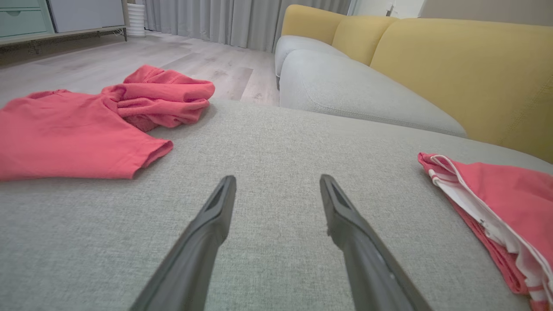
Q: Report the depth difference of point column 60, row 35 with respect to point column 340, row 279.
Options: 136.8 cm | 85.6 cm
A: 136.8 cm
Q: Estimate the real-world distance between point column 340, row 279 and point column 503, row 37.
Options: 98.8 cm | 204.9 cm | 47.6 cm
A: 98.8 cm
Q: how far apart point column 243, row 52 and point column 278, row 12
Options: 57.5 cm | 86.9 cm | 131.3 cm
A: 86.9 cm
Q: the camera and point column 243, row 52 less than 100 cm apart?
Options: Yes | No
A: No
